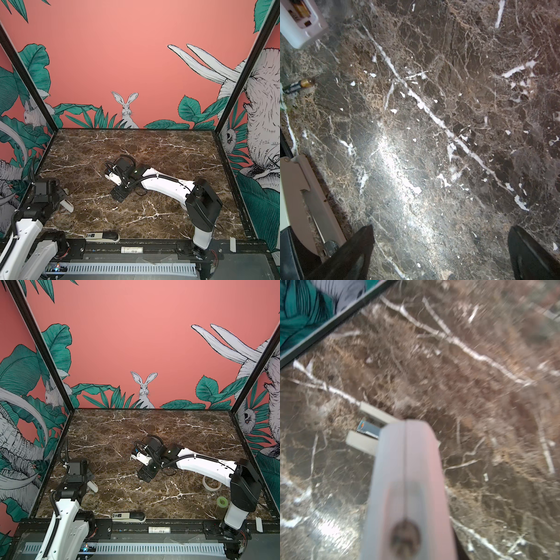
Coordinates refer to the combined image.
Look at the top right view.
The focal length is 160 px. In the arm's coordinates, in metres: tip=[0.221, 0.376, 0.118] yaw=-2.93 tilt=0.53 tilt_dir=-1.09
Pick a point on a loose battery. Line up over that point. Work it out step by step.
Loose battery: at (298, 85)
Where the gripper would land: (450, 192)
Error right in the picture ≈ -0.218 m
Error up in the picture ≈ 0.139 m
Picture right, in the arm's axes = (cos(yaw), sin(yaw)) = (cos(-2.93), sin(-2.93)) = (-0.978, -0.210)
Picture up, in the arm's axes = (-sin(yaw), cos(yaw)) = (0.210, -0.978)
Move = error right × picture right + error up × picture up = -0.218 × (-0.978, -0.210) + 0.139 × (0.210, -0.978) = (0.242, -0.090) m
New position = tip + move = (0.221, 0.376) + (0.242, -0.090) = (0.463, 0.286) m
Length of the move = √(0.242² + (-0.090)²) = 0.258 m
Lined up to begin with (within 0.02 m)? 0.258 ≥ 0.02, so no
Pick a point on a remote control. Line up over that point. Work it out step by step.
Remote control: at (290, 24)
Where the gripper would land: (450, 192)
Error right in the picture ≈ -0.164 m
Error up in the picture ≈ 0.175 m
Picture right, in the arm's axes = (cos(yaw), sin(yaw)) = (cos(-2.93), sin(-2.93)) = (-0.978, -0.210)
Picture up, in the arm's axes = (-sin(yaw), cos(yaw)) = (0.210, -0.978)
Move = error right × picture right + error up × picture up = -0.164 × (-0.978, -0.210) + 0.175 × (0.210, -0.978) = (0.197, -0.137) m
New position = tip + move = (0.221, 0.376) + (0.197, -0.137) = (0.418, 0.239) m
Length of the move = √(0.197² + (-0.137)²) = 0.240 m
Lined up to begin with (within 0.02 m)? 0.240 ≥ 0.02, so no
